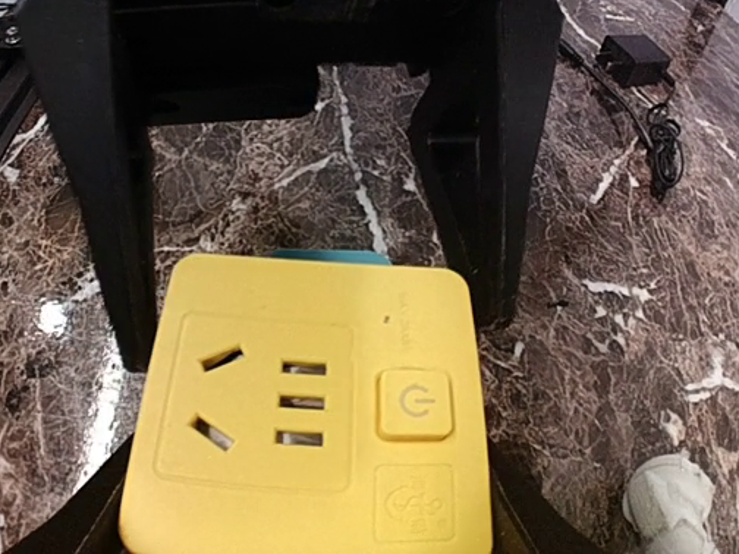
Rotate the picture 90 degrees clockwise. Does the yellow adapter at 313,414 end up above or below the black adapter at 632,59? above
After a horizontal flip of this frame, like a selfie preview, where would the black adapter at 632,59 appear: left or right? left
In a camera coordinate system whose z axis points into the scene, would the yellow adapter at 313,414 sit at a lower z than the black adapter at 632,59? yes
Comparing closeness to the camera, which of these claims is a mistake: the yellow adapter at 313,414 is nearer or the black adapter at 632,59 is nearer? the black adapter is nearer
